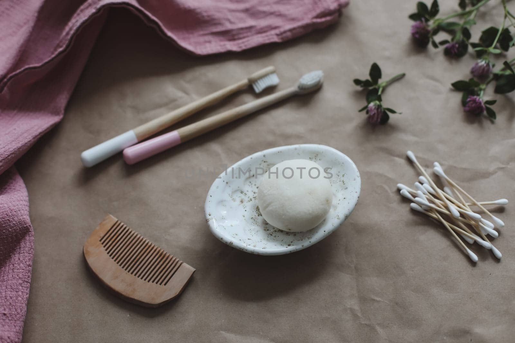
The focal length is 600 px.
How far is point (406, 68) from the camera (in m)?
0.557
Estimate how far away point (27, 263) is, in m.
0.458
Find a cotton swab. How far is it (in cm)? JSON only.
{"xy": [453, 226], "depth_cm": 47.5}
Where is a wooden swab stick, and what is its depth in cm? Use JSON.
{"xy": [468, 196], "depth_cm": 48.7}
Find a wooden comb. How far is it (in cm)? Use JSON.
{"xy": [134, 265], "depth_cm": 46.2}
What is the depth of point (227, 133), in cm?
52.8
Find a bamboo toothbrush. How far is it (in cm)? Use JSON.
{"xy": [218, 120], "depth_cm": 51.8}
